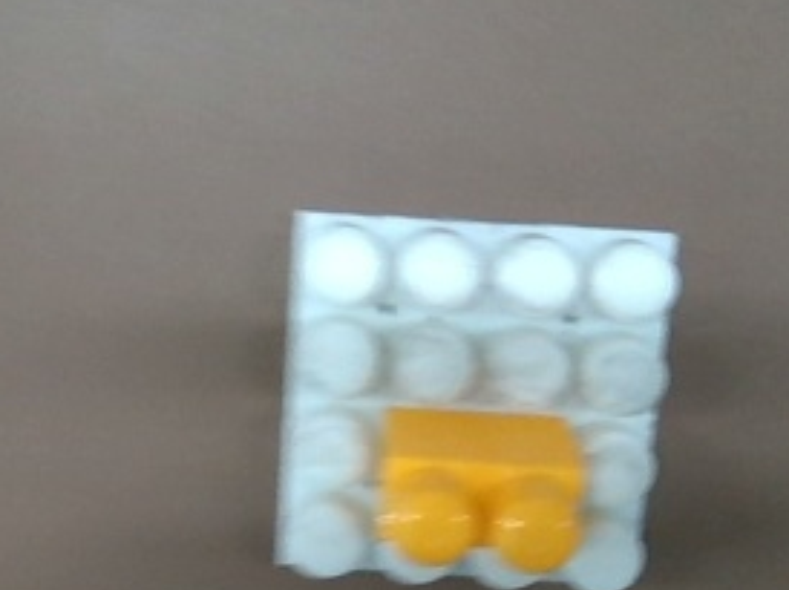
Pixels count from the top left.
| the yellow block camera distance | 14 inches |
